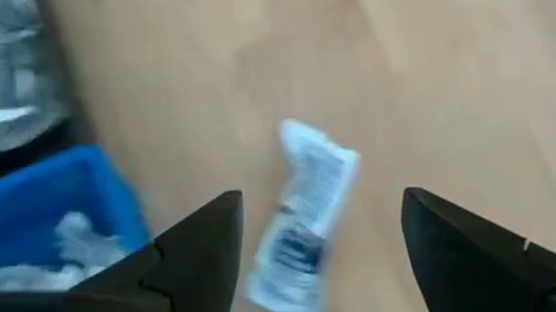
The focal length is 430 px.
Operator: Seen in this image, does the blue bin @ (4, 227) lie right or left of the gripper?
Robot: left
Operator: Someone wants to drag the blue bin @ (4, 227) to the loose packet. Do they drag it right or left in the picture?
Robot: right
